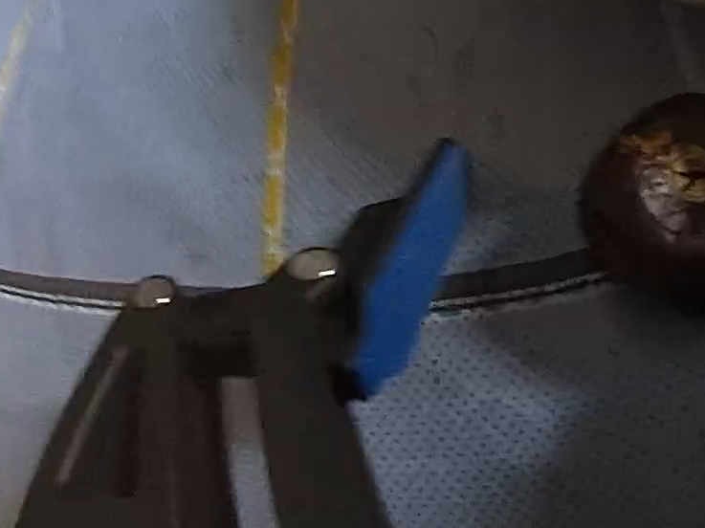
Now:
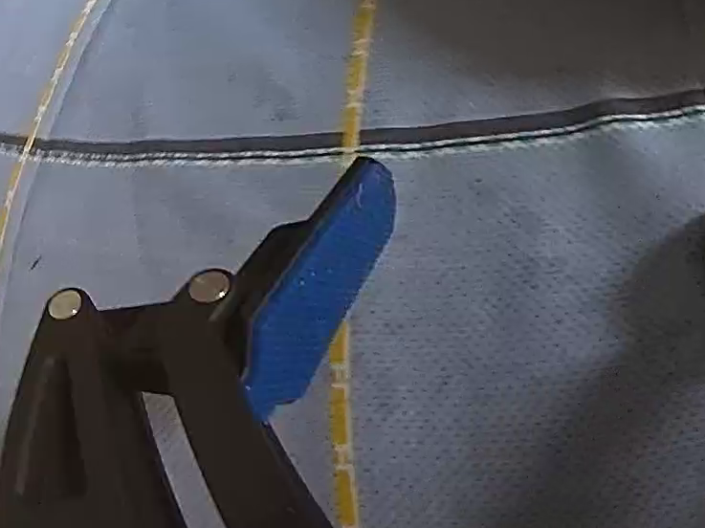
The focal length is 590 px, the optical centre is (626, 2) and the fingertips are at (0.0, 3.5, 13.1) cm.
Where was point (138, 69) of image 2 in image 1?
[49, 180]
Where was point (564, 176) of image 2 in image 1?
[544, 357]
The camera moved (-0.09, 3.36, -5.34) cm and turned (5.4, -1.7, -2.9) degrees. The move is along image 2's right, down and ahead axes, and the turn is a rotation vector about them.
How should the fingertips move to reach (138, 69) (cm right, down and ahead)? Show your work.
Match in image 1: (49, 180)
Lens distortion: too large to triangulate
Depth ≈ 16.6 cm
Right of the camera ≈ -18.6 cm
Down from the camera ≈ 2.5 cm
Offset = (right, down, depth) − fingertips = (-18.6, 2.5, 16.6) − (0.0, 3.5, 13.1) = (-18.6, -1.0, 3.5) cm
Between the fingers? no
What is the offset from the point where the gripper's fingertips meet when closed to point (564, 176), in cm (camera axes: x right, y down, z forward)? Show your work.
Match in image 1: (544, 357)
Lens distortion: too large to triangulate
Depth ≈ 14.8 cm
Right of the camera = (x − centre x) × depth ÷ focal length = (564 − 626) × 14.8 ÷ 590 = -1.6 cm
Down from the camera = (y − centre y) × depth ÷ focal length = (176 − 2) × 14.8 ÷ 590 = 4.4 cm
Offset = (right, down, depth) − fingertips = (-1.6, 4.4, 14.8) − (0.0, 3.5, 13.1) = (-1.6, 0.9, 1.7) cm
Between the fingers? maybe
